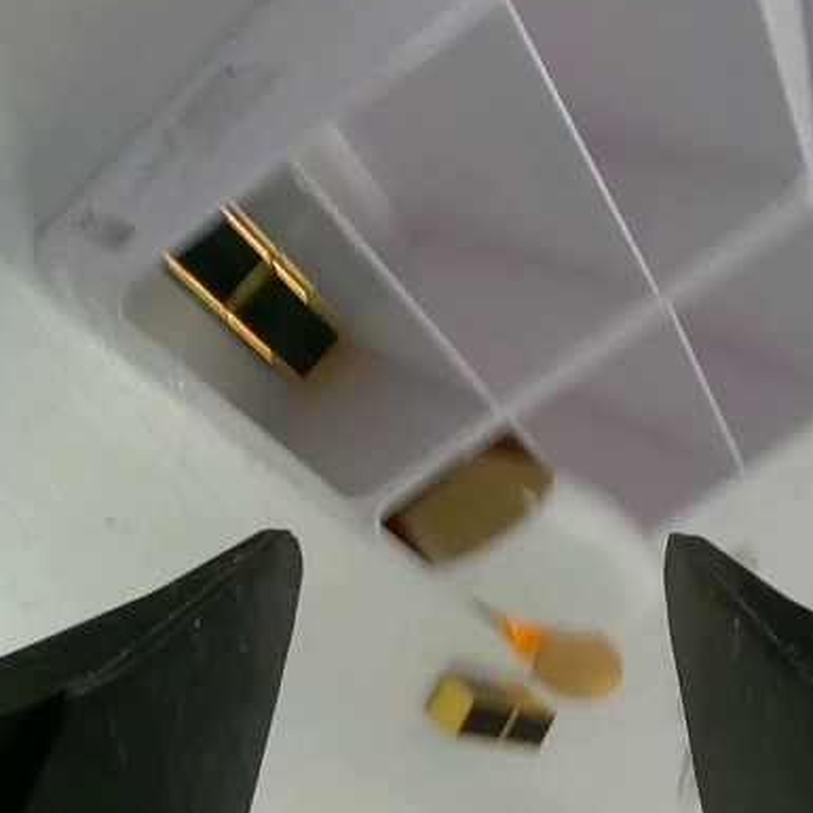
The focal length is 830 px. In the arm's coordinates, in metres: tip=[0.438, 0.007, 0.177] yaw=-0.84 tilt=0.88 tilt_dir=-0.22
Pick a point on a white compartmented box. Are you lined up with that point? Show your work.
White compartmented box: pixel (520, 155)
Spot straight below the gripper: (133, 364)
Gap right in the picture: about 0.072 m
Gap up in the picture: about 0.061 m
Picture right, in the arm's axes = (cos(yaw), sin(yaw)) = (cos(-0.84), sin(-0.84)) = (0.667, -0.745)
Picture up, in the arm's axes = (-sin(yaw), cos(yaw)) = (0.745, 0.667)
Move = gap right * picture right + gap up * picture up = 0.072 * (0.667, -0.745) + 0.061 * (0.745, 0.667) = (0.093, -0.013) m
Goal = tip + move = (0.438, 0.007) + (0.093, -0.013) = (0.531, -0.006) m
Distance to move = sqrt(0.093^2 + (-0.013)^2) = 0.094 m
Lined up (within 0.02 m)? 0.094 >= 0.02, so no
